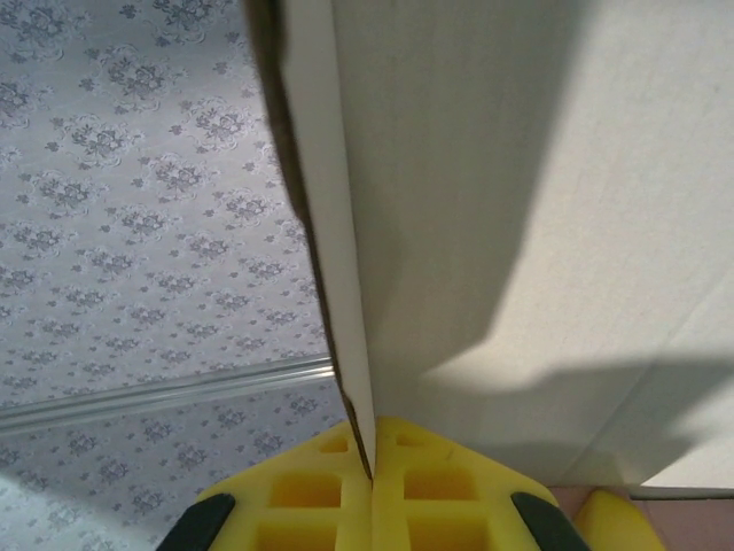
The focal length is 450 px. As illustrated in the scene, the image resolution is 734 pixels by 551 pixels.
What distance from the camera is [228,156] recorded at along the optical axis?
1.688ft

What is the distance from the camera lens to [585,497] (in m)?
0.156

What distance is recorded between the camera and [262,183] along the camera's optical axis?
54.9 cm

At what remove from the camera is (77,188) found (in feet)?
1.678

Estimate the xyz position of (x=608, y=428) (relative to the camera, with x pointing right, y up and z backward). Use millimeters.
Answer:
(72, -46, -133)

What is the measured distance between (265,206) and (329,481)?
1.746 ft

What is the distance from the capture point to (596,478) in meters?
0.153

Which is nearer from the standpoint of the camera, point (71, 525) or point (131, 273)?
point (131, 273)

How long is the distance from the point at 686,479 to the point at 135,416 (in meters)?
0.861

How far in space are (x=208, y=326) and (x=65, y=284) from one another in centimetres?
20.7

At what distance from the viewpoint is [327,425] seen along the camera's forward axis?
2.548ft

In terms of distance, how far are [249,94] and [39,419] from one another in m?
0.728

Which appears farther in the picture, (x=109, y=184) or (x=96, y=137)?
(x=109, y=184)

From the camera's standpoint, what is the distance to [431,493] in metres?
0.073

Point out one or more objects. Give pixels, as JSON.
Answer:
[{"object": "thin upright cardboard wall", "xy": [344, 288]}]

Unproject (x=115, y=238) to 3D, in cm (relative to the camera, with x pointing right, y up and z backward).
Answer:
(-32.5, 4.9, -57.1)

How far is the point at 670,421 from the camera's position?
0.131 m

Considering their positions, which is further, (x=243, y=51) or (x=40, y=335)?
(x=40, y=335)
